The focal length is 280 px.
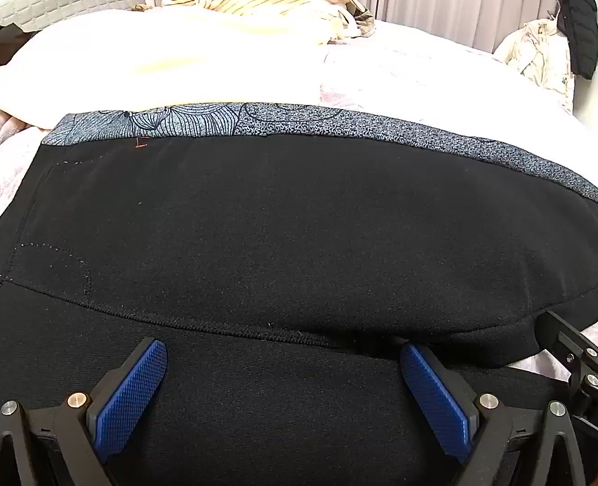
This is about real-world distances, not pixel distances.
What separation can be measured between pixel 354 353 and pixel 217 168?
0.13 meters

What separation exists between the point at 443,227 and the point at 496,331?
6.2cm

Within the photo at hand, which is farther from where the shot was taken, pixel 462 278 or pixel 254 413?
pixel 462 278

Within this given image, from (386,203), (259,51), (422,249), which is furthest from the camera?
(259,51)

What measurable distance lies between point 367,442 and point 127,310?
11.0 cm

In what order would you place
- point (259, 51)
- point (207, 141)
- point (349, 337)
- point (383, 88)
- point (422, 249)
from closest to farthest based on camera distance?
point (349, 337) < point (422, 249) < point (207, 141) < point (383, 88) < point (259, 51)

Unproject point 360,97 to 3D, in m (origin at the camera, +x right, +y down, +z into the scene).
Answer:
(0.064, -0.149, 0.257)

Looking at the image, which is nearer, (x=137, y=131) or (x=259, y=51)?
(x=137, y=131)

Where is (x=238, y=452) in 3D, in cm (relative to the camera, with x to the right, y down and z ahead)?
(-1.9, 6.8, 7.1)

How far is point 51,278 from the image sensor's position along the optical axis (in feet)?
0.36

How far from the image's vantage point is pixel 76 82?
263 millimetres

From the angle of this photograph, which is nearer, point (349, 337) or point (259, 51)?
point (349, 337)

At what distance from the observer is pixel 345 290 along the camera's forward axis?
0.362ft

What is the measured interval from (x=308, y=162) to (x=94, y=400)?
0.16m

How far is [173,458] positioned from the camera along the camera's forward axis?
2.59 inches

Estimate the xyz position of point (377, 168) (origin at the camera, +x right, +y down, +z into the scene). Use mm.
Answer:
(49, -46, 167)

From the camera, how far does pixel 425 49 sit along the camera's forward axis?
0.58m

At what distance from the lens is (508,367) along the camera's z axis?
0.09 meters

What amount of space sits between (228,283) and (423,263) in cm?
8.6

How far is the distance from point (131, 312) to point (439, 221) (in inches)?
6.19

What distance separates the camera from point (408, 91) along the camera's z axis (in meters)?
0.28

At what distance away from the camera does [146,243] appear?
4.99 inches

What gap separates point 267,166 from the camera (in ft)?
0.55
